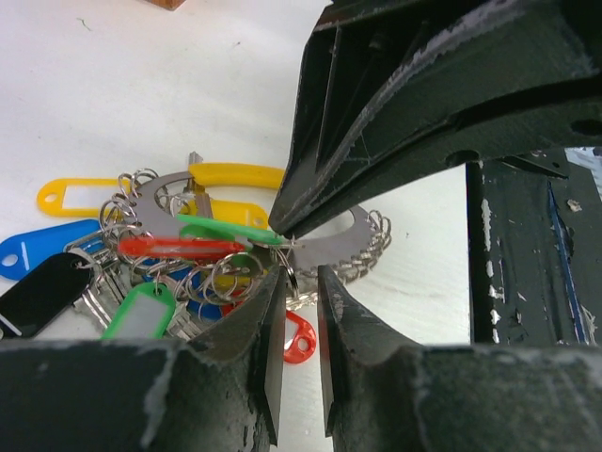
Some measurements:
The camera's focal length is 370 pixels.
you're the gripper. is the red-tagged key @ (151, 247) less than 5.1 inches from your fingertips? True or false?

true

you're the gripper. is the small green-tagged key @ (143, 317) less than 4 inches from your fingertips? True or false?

true

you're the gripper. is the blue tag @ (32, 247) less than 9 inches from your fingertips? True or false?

true

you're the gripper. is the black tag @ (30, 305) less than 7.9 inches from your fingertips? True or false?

true

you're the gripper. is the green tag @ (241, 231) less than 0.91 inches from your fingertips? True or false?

false

